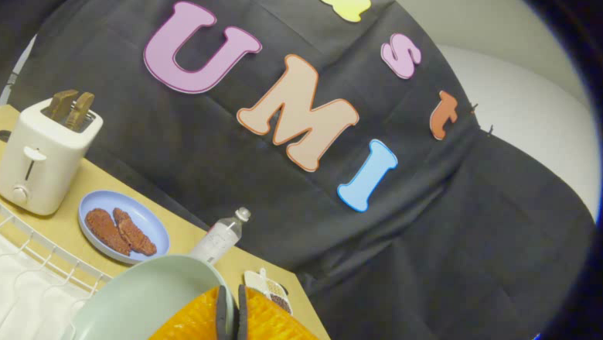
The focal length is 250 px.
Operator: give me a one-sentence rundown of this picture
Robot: A tilted wrist-camera view of a tabletop with a toaster, a plate of brown food, a bottle and a pale green bowl or dish, in front of a black cloth backdrop with colourful letters.
Operator: Camera-to-spot at (240, 78) range?
Robot: 74.6 centimetres
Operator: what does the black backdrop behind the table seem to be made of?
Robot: Fabric or cloth sheeting
Operator: Ranking the blue plate located at (146, 218) and the spot at (195, 139) by distance from the camera, which comes out farther?
Robot: the spot at (195, 139)
Operator: Looking at this photo, is the spot at (406, 281) farther from the camera than the spot at (296, 29)? Return a boolean.
Robot: true
Operator: Which is the closer of the two, the point located at (270, 287) or the cream toaster located at (42, 159)?
Robot: the cream toaster
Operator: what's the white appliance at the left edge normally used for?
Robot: It's a toaster, used for browning slices of bread.
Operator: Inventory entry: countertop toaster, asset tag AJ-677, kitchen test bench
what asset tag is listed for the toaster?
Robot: AJ-677
